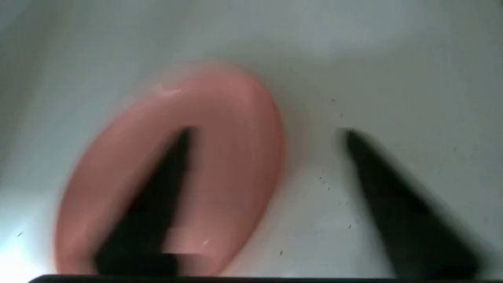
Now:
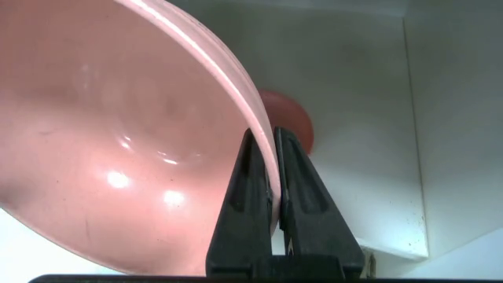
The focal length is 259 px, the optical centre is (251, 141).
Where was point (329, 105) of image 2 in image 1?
[314, 73]
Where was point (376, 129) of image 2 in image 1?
[423, 101]
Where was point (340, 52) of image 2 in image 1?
out of view
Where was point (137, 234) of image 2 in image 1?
out of view
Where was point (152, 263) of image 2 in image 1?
out of view
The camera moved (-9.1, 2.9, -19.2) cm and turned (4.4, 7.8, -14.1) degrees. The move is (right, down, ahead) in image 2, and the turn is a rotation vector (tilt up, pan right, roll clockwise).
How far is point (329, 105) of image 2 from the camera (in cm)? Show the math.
Match in image 1: (314, 73)
Lens distortion: small
Without the rotation = (314, 73) rotated by (-4.4, -7.8, 14.1) degrees = (289, 108)
Disparity in x = 289 − 329 = -40 px
Pixels from centre = 289 − 251 = 38 px
Depth = (focal length × move right − pixels from centre × move ahead) ÷ disparity = (259 × (-9.1) − 38 × (-19.2)) ÷ (-40) = (-2356.9 − (-729.6)) ÷ (-40) = -1627.3 ÷ (-40) = 40.7 cm
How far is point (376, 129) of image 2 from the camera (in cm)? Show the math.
Match in image 1: (423, 101)
Lens distortion: small
Without the rotation = (423, 101) rotated by (-4.4, -7.8, 14.1) degrees = (378, 159)
Disparity in y = 159 − 129 = 30 px
Pixels from centre = 159 − 141 = 18 px
Depth = (focal length × move down − pixels from centre × move ahead) ÷ disparity = (259 × 2.9 − 18 × (-19.2)) ÷ 30 = (751.1 − (-345.6)) ÷ 30 = 1096.7 ÷ 30 = 36.6 cm
